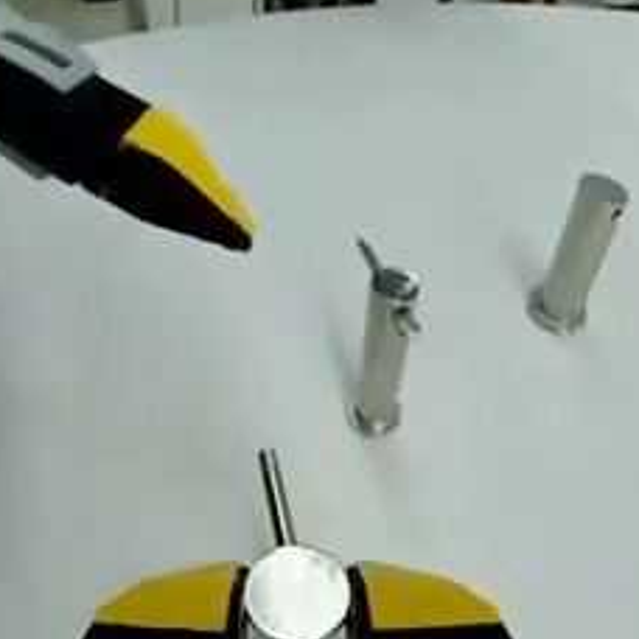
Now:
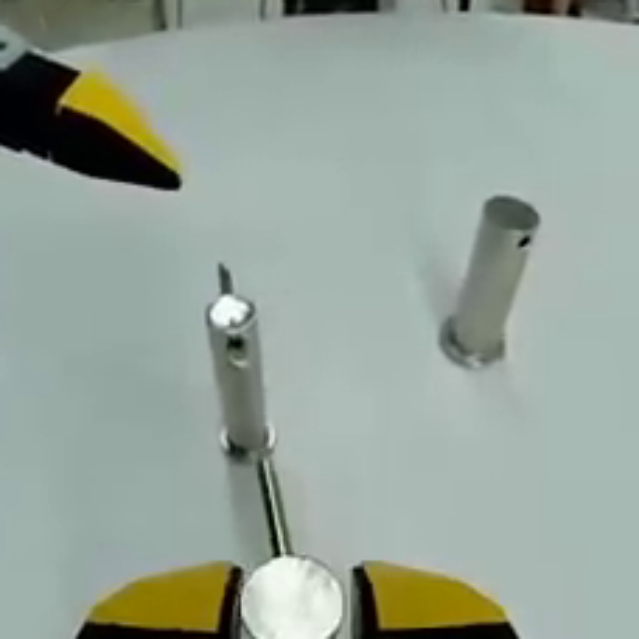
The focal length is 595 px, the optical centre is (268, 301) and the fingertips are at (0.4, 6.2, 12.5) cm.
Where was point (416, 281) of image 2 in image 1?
[493, 257]
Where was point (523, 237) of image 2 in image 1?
[615, 210]
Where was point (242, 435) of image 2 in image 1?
[373, 408]
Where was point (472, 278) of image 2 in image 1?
[563, 248]
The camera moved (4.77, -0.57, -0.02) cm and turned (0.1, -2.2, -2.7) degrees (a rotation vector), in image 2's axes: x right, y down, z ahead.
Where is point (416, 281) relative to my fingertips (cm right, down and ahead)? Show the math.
Match in image 1: (493, 257)
Lens distortion: too large to triangulate
Depth by eye: about 24.9 cm
Right of the camera = (x - centre x) * depth / focal length = (416 - 268) * 24.9 / 595 = 6.2 cm
Down from the camera = (y - centre y) * depth / focal length = (281 - 301) * 24.9 / 595 = -0.8 cm
Offset = (right, down, depth) - fingertips = (6.2, -0.8, 24.9) - (0.4, 6.2, 12.5) = (5.8, -7.0, 12.4) cm
Is that point where the fingertips would close? no
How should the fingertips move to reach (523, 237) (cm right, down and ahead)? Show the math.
Match in image 1: (615, 210)
Lens distortion: too large to triangulate
Depth by eye: about 17.5 cm
Right of the camera: about 8.0 cm
Down from the camera: about -2.0 cm
Offset = (right, down, depth) - fingertips = (8.0, -2.0, 17.5) - (0.4, 6.2, 12.5) = (7.6, -8.2, 5.0) cm
Is that point where the fingertips would close? no
